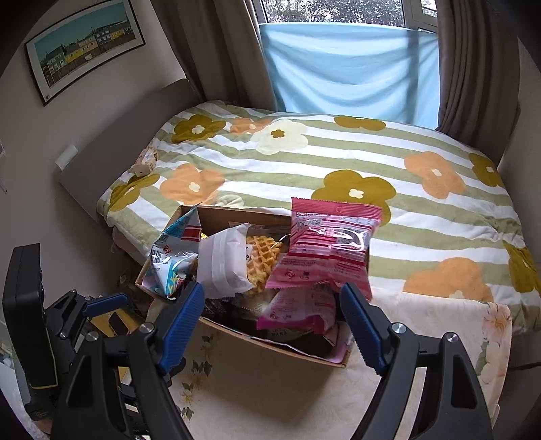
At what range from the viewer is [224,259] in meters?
0.244

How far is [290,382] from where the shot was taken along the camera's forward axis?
239 millimetres

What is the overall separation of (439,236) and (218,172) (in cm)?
86.9

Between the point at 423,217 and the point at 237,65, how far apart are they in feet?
4.454

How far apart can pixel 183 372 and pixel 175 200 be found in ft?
1.980

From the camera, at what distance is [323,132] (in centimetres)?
88.4

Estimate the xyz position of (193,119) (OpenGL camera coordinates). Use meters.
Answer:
(-0.459, 0.666, -1.048)

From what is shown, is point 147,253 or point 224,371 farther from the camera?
point 147,253

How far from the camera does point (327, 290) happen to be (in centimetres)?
22.1

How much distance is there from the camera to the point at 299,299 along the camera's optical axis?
0.714 ft

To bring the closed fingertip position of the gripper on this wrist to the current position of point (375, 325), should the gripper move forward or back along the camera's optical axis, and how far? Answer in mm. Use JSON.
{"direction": "back", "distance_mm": 55}

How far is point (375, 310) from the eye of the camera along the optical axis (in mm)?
84

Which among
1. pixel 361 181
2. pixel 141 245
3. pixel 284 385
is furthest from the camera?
pixel 361 181

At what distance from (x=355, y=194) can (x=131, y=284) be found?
121.9 cm

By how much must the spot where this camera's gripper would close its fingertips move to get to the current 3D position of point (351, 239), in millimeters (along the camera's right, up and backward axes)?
(82, 28, -73)

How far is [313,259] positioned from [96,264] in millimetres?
1191

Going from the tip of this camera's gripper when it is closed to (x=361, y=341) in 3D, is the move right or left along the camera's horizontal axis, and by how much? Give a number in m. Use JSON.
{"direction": "right", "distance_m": 0.040}

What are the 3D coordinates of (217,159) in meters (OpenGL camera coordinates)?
(-0.242, 0.324, -0.883)

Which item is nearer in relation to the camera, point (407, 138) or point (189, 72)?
point (407, 138)

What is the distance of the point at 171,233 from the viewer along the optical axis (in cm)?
25.3

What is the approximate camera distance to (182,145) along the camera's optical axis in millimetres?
941

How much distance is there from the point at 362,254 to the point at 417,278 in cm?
35.9

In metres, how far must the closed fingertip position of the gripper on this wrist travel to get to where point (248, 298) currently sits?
0.138

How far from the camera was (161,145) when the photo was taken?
0.952 m

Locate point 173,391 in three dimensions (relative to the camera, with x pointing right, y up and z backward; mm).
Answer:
(-170, -279, -249)

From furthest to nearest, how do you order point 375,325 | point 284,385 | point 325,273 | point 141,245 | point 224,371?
point 141,245 → point 224,371 → point 284,385 → point 325,273 → point 375,325

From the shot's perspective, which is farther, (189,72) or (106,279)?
(189,72)
